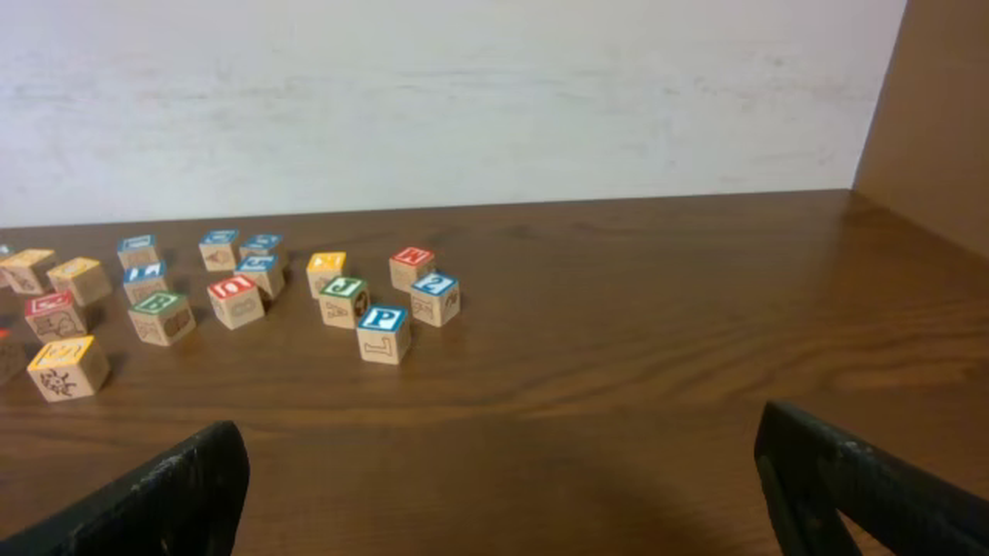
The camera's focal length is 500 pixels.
To be level with the yellow-faced cube at pixel (70, 365), the gripper must still advance 19.9 cm.
Compared with the jaws, the yellow-faced cube at pixel (70, 365) is off to the left.
